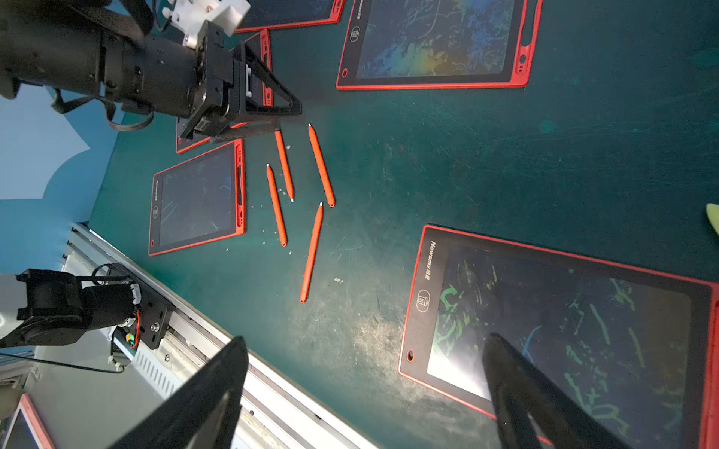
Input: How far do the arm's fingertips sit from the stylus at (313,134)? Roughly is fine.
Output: roughly 30 cm
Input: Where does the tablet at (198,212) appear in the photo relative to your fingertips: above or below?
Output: above
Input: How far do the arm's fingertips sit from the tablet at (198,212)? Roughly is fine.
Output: roughly 42 cm
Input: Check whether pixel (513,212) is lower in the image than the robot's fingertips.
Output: no
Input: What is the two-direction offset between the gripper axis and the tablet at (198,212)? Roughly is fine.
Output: 27 cm to the left; 10 cm down
